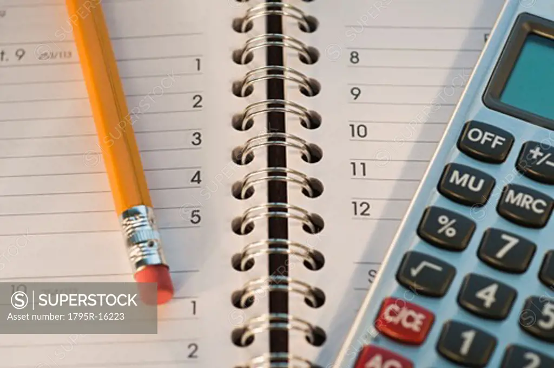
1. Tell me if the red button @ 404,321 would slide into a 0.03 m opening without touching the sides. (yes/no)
yes
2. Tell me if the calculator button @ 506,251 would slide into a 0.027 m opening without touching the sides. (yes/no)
yes
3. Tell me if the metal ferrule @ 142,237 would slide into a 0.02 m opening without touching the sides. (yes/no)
yes
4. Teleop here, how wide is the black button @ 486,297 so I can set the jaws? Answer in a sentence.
The estimated width of the black button @ 486,297 is 0.011 m.
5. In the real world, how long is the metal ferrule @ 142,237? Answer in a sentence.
Tip to tip, the metal ferrule @ 142,237 measures about 0.013 m.
